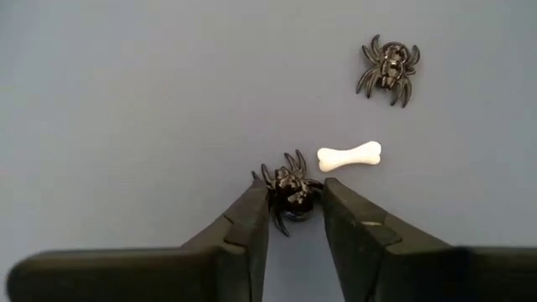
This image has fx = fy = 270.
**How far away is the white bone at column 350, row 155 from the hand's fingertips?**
3 cm

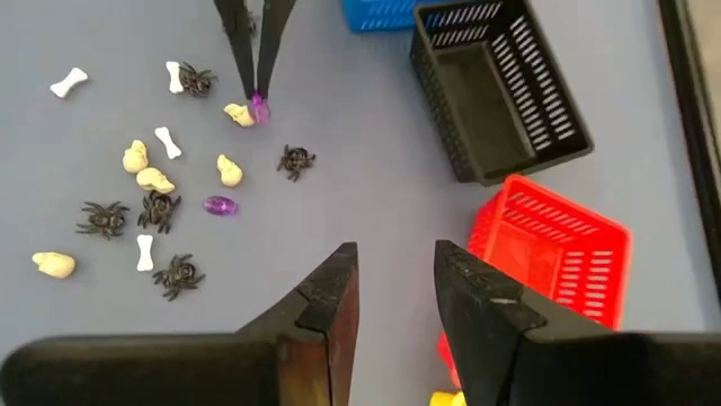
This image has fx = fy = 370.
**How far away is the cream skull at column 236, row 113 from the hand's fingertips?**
22 cm

